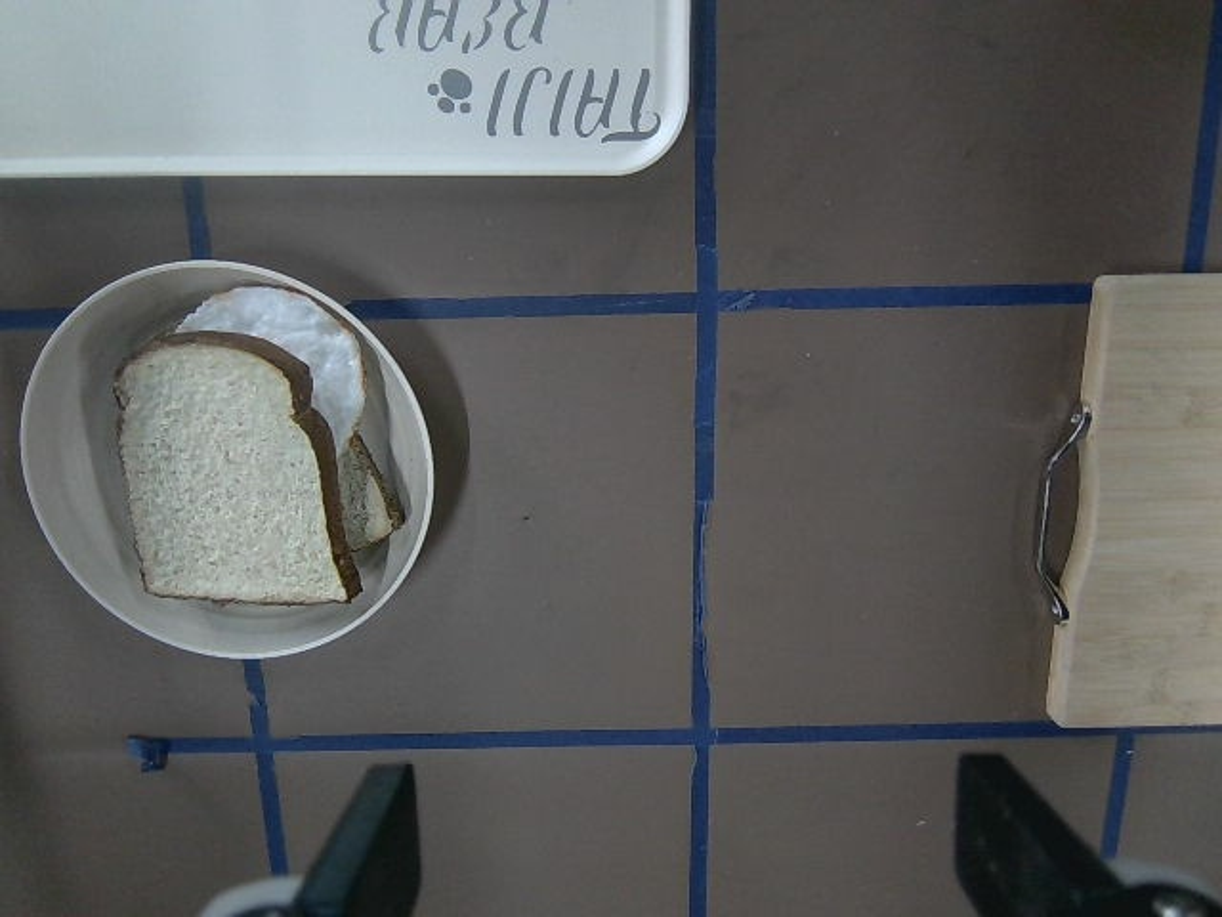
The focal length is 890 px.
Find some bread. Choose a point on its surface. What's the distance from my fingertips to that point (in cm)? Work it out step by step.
Where the fingertips would meet: pixel (680, 778), depth ≈ 16.0 cm
Bread: pixel (226, 449), depth ≈ 41.5 cm
Ahead = object depth - fingertip depth = 41.5 - 16.0 = 25.5 cm
Right of the fingertips ≈ -19.3 cm
Down from the fingertips ≈ -6.2 cm
Straight-line distance = √(ahead² + right² + down²) = √(25.5² + (-19.3)² + (-6.2)²) = 32.6 cm
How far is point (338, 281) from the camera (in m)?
0.435
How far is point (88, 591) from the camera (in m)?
0.445
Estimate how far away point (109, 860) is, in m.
0.513
